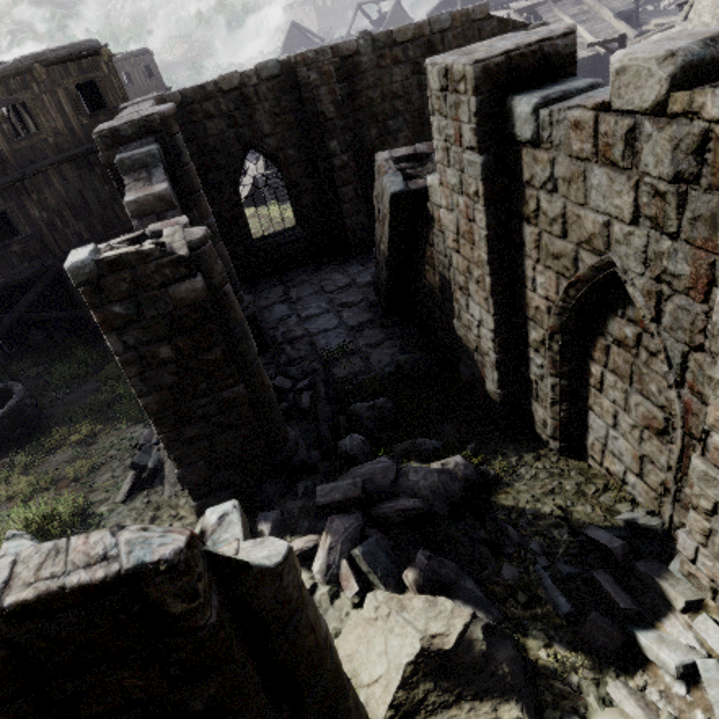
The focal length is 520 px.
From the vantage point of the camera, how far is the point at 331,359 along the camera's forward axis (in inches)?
481

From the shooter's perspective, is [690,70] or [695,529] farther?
[695,529]

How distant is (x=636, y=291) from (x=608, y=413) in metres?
2.24

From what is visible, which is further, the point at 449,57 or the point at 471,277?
the point at 471,277

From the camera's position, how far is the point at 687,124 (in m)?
4.05

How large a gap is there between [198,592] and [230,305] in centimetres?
514

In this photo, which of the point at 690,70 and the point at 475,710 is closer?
the point at 690,70

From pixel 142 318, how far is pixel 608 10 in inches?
1552

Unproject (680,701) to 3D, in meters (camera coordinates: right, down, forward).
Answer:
(2.68, 2.87, 4.84)

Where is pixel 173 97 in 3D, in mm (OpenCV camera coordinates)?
(-5151, -7247, 13593)

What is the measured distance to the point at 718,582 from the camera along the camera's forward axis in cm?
512

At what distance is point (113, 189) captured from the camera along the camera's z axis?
17579 mm

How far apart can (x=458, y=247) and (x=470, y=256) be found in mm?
339

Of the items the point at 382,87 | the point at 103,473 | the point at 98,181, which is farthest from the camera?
the point at 98,181

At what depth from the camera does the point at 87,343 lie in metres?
18.4

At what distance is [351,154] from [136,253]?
1111cm

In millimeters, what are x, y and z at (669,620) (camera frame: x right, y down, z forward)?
(2876, 2435, 5344)

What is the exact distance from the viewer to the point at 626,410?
6556 millimetres

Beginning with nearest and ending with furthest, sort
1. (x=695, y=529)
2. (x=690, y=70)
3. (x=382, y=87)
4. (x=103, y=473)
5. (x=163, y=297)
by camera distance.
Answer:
1. (x=690, y=70)
2. (x=695, y=529)
3. (x=163, y=297)
4. (x=103, y=473)
5. (x=382, y=87)

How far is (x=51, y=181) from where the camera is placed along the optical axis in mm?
16178

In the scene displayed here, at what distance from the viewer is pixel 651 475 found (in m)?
6.57

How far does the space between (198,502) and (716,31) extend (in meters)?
7.80

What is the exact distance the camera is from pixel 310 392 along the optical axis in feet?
34.5
